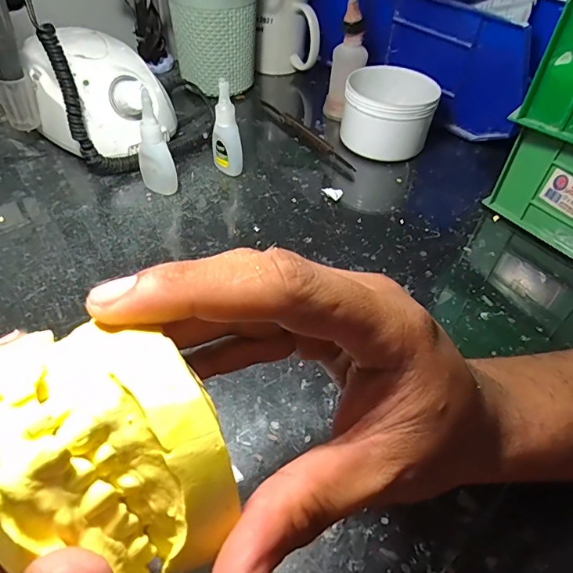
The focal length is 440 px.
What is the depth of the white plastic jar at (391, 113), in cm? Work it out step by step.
Edges: (343, 107), (437, 107)
Physical size parallel to the image plane ≈ 9.7 cm
Size in pixels = 437 − 343 = 94 px
Distance from the camera = focal length × physical size / size in pixels = 440 × 9.7 / 94 = 45.4 cm
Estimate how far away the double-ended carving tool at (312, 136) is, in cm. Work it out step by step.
Edges: (259, 101), (356, 171)
Physical size parallel to the image plane ≈ 12.9 cm
Size in pixels = √((356 − 259)² + (171 − 101)²) = 120 px
Distance from the camera = focal length × physical size / size in pixels = 440 × 12.9 / 120 = 47.3 cm
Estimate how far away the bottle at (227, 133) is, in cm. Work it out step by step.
Edges: (221, 78), (230, 176)
Physical size parallel to the image plane ≈ 8.9 cm
Size in pixels = √((230 − 221)² + (176 − 78)²) = 98 px
Distance from the camera = focal length × physical size / size in pixels = 440 × 8.9 / 98 = 40.0 cm
